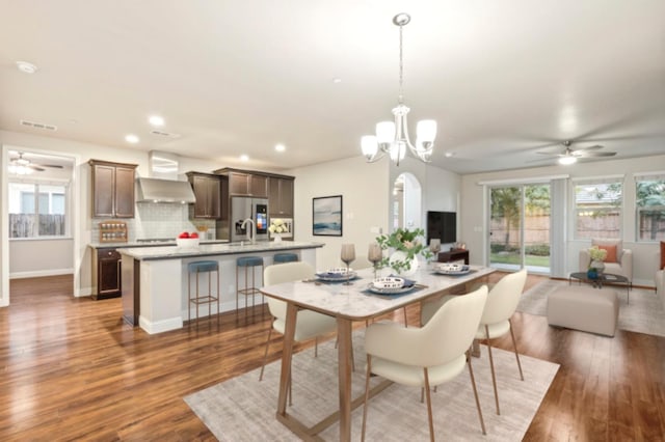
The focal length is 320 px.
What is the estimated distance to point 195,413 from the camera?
211 centimetres

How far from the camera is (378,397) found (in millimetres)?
2289

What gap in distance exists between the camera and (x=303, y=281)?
2338 mm

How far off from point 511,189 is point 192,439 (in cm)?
839

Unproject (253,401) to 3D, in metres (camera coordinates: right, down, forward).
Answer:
(-0.56, 1.27, 2.25)

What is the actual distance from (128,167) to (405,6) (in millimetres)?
5502

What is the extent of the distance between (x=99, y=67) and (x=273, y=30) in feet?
5.56

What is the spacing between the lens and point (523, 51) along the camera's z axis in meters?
2.46

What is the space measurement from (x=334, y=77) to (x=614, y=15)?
1.98 m

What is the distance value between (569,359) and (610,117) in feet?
9.89

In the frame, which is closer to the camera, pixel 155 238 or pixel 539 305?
pixel 539 305

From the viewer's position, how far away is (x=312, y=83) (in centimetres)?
305

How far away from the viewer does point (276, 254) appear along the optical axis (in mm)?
4875

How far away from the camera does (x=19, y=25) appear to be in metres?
2.18

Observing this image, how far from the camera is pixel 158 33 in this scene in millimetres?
2266

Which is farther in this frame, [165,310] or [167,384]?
[165,310]

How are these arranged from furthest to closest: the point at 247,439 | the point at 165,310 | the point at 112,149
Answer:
the point at 112,149 > the point at 165,310 > the point at 247,439

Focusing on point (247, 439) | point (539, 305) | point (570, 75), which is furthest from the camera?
point (539, 305)

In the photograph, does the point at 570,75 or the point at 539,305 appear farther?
the point at 539,305

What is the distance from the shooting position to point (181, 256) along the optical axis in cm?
374

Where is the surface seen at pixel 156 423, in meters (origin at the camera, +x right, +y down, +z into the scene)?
(-1.11, 1.28, 2.01)

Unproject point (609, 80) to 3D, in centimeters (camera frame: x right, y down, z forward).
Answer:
(255, -129, 294)

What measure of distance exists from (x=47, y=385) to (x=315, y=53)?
332 centimetres
